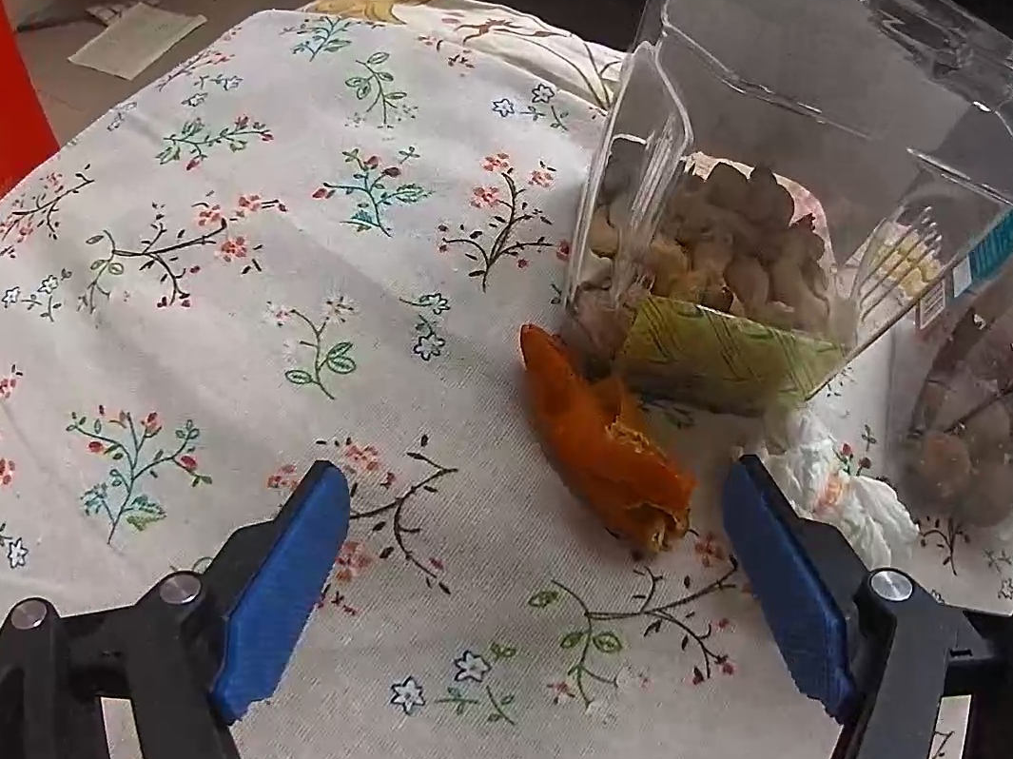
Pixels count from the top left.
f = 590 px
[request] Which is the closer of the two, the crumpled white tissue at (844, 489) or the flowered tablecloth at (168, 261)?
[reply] the crumpled white tissue
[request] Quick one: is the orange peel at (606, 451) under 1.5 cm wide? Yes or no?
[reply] no
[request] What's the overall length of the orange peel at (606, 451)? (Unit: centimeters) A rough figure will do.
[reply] 7 cm
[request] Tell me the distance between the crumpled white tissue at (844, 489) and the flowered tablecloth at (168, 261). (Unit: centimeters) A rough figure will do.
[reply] 23 cm
